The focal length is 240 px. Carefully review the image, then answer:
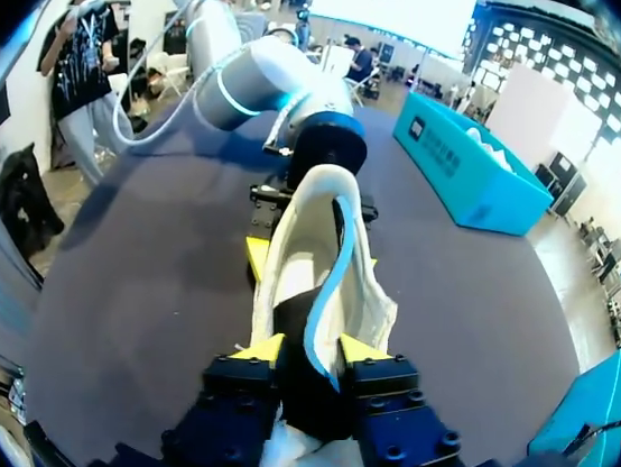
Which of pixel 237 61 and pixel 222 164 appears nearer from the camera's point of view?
pixel 237 61

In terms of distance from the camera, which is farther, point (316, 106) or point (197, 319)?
point (316, 106)

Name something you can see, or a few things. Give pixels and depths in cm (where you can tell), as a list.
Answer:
- shoe (314, 213): 18.6 cm
- insole (320, 311)

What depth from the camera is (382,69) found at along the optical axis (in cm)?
494.9

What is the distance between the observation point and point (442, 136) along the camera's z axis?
1.321 feet

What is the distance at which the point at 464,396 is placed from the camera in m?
0.172

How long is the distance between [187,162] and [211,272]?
0.225 metres

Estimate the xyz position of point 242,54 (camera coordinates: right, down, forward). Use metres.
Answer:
(-0.094, -0.251, 0.249)

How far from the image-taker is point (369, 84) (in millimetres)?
3748

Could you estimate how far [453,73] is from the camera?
15.125ft

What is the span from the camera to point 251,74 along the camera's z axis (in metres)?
0.255

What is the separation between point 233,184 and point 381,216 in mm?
221

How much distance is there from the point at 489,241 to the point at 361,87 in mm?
4399

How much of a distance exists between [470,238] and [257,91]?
16.58 inches

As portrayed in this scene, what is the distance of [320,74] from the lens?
0.309 metres

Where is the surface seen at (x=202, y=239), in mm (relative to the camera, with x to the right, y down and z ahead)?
(-124, 6, 250)

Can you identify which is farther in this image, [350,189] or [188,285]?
[188,285]

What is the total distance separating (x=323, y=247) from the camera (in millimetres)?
211
